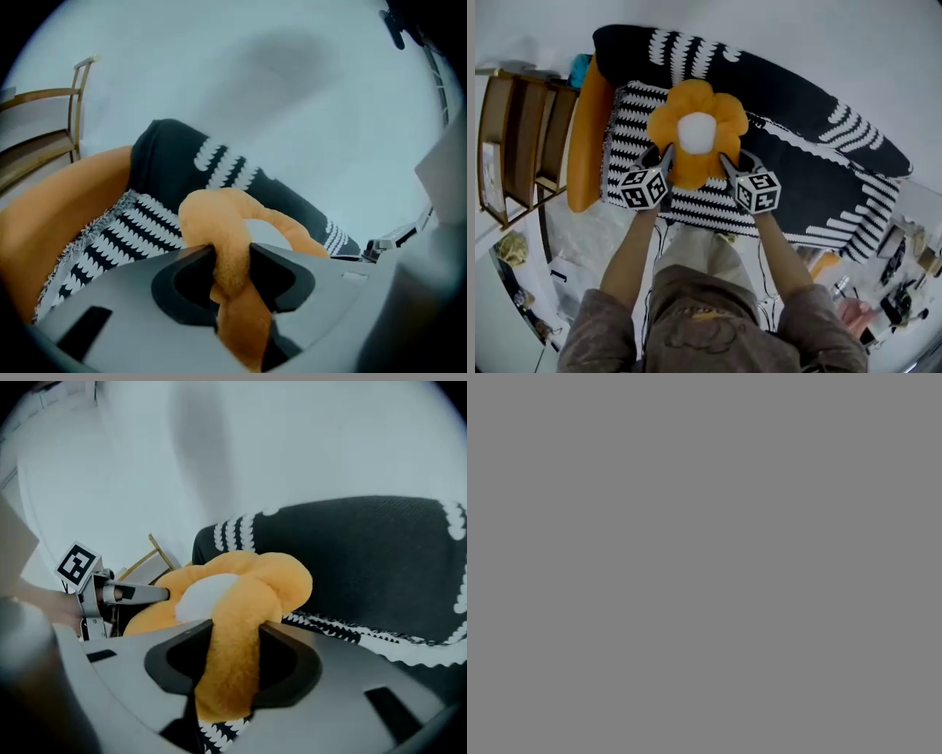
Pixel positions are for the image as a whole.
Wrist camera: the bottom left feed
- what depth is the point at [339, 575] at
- 18.7 cm
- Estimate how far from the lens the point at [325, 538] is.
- 18.6 cm
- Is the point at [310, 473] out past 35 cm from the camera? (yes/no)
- No
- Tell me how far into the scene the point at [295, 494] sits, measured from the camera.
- 21.4 cm
